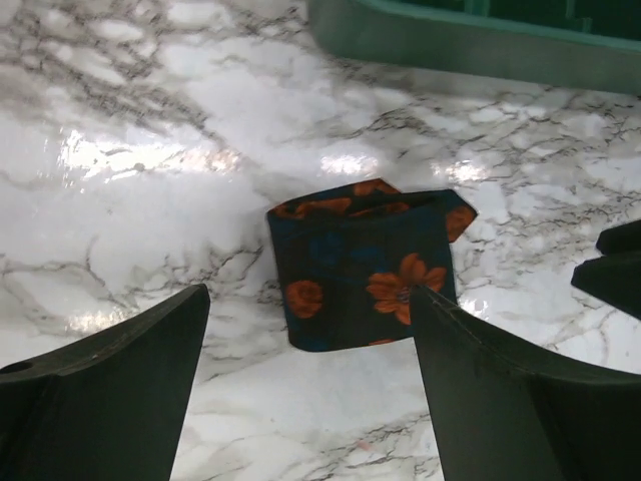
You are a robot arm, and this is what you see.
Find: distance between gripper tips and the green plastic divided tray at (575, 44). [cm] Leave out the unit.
16.5
